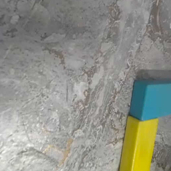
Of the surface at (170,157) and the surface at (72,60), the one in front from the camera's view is the surface at (72,60).
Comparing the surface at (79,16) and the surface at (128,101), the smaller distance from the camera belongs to the surface at (79,16).
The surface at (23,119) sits 14 centimeters from the camera.
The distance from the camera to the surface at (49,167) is 16 centimeters.
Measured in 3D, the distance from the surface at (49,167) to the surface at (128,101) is 8 centimeters.
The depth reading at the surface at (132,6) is 17 centimeters.
